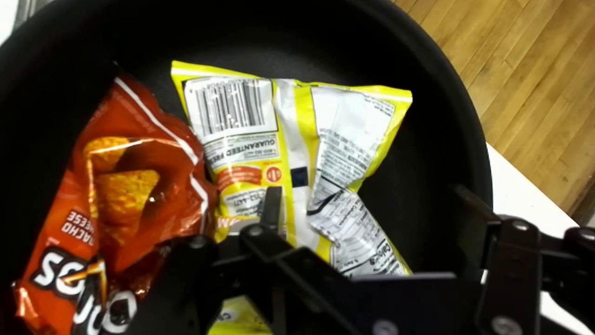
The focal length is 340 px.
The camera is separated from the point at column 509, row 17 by 1224 millimeters.
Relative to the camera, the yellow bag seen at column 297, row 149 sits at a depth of 167 millimeters.
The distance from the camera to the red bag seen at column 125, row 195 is 159 millimeters.
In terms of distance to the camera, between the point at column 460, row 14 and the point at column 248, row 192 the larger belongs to the point at column 460, row 14.
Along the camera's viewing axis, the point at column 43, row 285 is 163 millimeters out.
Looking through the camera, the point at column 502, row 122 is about 1291 millimeters away.
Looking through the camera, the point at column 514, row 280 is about 82 millimeters away.
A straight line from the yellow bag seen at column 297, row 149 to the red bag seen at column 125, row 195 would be 84 millimeters long.
